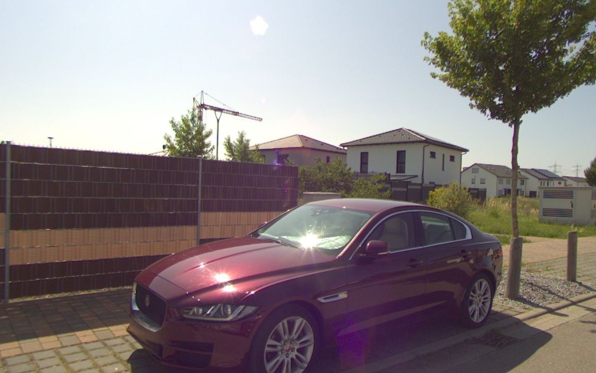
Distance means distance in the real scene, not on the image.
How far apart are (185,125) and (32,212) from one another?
44.9 feet

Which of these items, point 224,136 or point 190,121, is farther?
point 224,136

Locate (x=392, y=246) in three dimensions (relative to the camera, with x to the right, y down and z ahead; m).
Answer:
(0.87, 0.53, 4.08)

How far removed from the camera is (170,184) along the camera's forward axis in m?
6.55

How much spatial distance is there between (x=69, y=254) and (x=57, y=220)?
46cm

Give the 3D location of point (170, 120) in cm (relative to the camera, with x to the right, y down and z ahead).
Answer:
(-545, -270, 1891)

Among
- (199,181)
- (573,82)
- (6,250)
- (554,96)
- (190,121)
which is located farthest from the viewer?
(190,121)

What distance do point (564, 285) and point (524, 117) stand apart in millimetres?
2739

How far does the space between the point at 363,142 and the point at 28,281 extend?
142 feet

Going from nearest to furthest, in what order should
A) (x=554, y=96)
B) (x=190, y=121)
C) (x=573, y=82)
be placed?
(x=573, y=82) < (x=554, y=96) < (x=190, y=121)

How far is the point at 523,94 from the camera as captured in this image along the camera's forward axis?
792cm

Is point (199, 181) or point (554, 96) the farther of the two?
point (554, 96)

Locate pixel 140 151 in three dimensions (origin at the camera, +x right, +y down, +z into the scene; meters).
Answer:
(-2.24, -0.48, 6.29)

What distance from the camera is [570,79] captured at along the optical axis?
7373mm

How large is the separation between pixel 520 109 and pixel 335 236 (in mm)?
4140

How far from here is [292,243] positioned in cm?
432

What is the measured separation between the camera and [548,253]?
1080 cm

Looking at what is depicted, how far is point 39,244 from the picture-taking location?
5.45 m

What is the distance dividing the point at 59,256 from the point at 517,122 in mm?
7249

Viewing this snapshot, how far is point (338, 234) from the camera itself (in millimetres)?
5627

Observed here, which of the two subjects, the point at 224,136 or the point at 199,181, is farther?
the point at 224,136

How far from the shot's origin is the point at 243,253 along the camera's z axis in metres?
3.95

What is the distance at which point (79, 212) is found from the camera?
5749 mm
